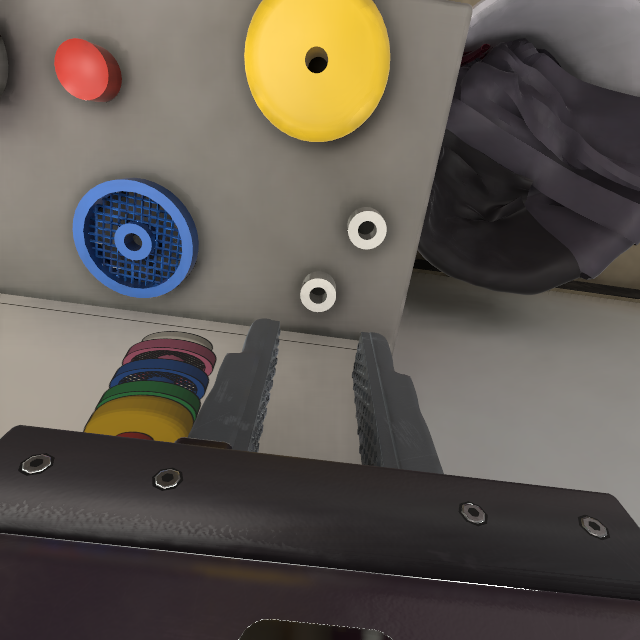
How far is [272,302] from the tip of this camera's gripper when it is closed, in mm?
68

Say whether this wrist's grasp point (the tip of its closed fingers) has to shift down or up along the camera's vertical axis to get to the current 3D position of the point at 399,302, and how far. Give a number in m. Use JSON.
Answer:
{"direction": "up", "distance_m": 0.020}

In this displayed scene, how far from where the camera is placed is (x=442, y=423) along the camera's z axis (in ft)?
1.418

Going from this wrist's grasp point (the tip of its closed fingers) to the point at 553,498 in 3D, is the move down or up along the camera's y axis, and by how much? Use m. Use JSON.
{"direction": "down", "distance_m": 0.021}

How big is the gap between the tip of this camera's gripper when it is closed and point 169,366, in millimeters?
79

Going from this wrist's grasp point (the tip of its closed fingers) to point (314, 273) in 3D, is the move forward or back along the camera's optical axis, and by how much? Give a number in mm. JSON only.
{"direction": "forward", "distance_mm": 50}

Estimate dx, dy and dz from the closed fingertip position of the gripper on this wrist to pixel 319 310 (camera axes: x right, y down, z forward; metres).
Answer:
(0.001, -0.016, 0.048)

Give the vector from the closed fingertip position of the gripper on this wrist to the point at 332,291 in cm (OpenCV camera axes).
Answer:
(0.7, -2.5, 4.4)

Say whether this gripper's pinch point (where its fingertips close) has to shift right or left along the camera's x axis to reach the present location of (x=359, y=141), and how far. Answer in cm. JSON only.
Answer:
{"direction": "right", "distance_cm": 1.9}

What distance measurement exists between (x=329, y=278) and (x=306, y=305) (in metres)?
0.018

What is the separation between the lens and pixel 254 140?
19.1 cm

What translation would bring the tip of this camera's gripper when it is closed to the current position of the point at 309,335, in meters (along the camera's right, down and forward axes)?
(-0.005, -0.003, 0.061)

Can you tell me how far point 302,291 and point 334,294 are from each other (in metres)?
0.016

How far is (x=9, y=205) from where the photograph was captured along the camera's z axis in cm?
20.6

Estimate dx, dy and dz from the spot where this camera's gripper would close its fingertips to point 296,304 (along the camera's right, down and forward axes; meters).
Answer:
(-0.012, -0.019, 0.060)

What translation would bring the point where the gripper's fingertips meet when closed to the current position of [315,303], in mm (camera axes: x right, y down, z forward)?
(-1, -19, 47)

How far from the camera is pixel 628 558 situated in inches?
2.55

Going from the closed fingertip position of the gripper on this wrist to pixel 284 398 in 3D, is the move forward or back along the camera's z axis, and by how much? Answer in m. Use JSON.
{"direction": "forward", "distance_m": 0.028}

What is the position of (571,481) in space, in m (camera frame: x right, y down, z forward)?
(0.229, 0.147, 0.377)

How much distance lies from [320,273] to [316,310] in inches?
0.75
